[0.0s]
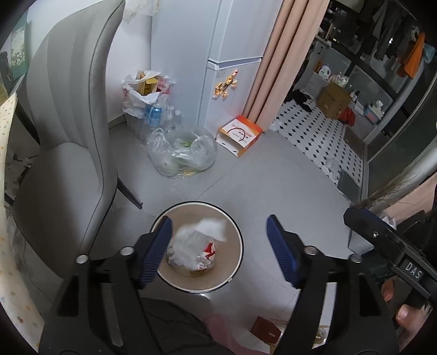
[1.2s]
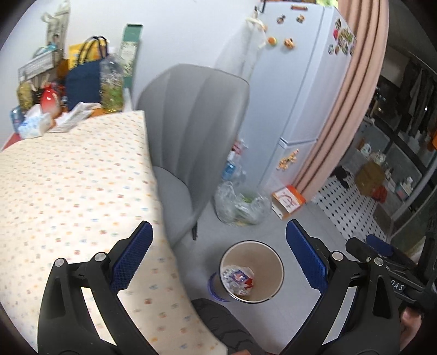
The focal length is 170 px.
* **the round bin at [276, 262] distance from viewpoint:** 55.6 cm
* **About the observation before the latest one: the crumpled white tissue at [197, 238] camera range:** 60.5 cm
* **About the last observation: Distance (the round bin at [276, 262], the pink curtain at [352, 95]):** 111.0 cm
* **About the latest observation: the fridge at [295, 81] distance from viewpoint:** 71.1 cm
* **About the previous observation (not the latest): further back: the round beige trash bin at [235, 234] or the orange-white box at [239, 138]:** the orange-white box
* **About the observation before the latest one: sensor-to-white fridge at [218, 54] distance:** 56.8 cm
